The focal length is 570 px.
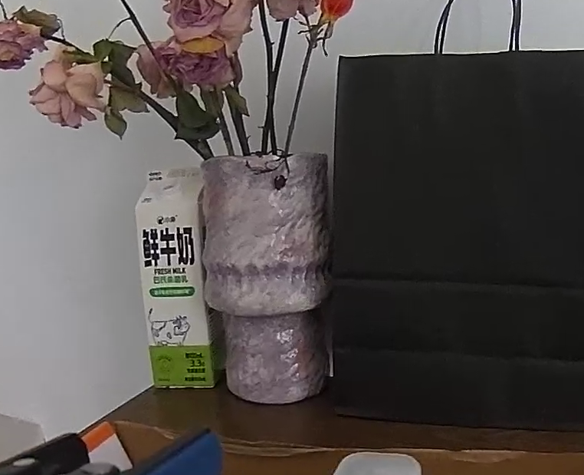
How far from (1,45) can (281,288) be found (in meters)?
0.397

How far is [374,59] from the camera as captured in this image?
0.492m

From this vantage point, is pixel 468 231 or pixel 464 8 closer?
pixel 468 231

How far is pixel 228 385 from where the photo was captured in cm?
59.0

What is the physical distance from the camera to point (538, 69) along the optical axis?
42.9 centimetres

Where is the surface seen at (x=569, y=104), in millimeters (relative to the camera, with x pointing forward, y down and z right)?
(415, -113, 219)

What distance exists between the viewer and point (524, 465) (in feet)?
0.900

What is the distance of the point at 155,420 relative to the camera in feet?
1.751

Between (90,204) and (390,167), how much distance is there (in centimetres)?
45.6

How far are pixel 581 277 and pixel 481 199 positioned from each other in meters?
0.106

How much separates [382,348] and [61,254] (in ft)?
1.711

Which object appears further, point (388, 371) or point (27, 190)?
point (27, 190)

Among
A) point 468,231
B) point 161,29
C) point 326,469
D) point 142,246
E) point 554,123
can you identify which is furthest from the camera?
point 161,29

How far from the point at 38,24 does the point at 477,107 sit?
0.454 meters

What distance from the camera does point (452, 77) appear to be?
1.536 ft

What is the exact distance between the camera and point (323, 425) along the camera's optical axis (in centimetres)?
50.2

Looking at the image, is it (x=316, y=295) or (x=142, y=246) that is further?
(x=142, y=246)

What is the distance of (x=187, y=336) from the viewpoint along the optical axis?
1.979 feet

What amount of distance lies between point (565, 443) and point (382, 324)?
192 mm

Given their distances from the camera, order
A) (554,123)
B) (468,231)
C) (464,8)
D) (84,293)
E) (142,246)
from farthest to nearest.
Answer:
(84,293) > (142,246) > (464,8) > (468,231) > (554,123)

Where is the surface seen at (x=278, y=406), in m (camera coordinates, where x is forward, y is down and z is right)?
(0.552, 0.166, -0.016)

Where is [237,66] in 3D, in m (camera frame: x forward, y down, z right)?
(0.470, -0.145, -0.050)

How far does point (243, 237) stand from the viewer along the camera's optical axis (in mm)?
526
